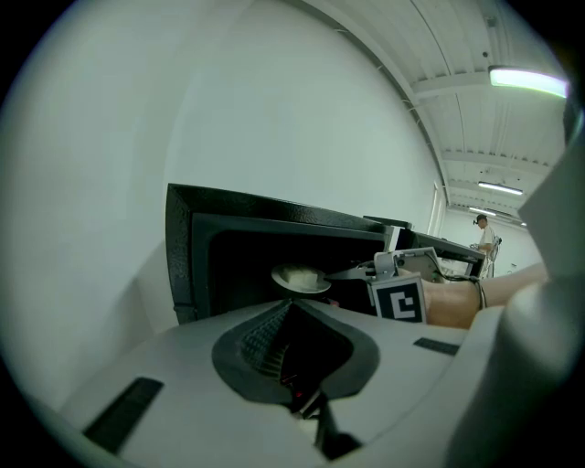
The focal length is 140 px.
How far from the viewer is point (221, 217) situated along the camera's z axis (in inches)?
4.00

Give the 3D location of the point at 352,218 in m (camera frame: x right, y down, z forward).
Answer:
(0.080, -0.021, 0.176)

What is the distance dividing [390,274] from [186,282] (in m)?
0.236

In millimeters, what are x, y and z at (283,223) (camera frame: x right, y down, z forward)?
(-8, -9, 129)

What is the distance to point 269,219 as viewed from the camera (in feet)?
0.399

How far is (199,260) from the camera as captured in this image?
0.101 m

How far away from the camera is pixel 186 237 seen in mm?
93

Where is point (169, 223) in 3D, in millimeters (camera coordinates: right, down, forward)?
(-95, -8, 85)

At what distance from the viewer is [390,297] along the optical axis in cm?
12.7

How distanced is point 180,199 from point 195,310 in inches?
4.02

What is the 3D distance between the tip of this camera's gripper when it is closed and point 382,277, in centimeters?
13.1

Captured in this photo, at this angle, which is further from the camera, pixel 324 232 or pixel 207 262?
pixel 324 232

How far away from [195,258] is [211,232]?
26mm

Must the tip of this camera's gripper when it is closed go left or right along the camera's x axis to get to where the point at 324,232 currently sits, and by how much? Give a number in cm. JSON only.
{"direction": "right", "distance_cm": 2.9}

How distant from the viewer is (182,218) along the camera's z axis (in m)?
0.088

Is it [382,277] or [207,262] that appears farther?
[382,277]

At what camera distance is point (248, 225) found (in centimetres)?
11.4

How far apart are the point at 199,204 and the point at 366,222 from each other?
0.685ft

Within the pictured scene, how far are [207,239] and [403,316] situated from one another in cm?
21.4

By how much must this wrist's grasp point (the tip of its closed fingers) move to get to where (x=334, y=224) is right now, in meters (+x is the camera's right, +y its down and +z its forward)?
(0.042, -0.064, 0.053)

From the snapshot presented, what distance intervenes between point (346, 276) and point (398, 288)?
3.94 inches

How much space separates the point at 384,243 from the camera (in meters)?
0.246

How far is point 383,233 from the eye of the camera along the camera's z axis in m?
0.233
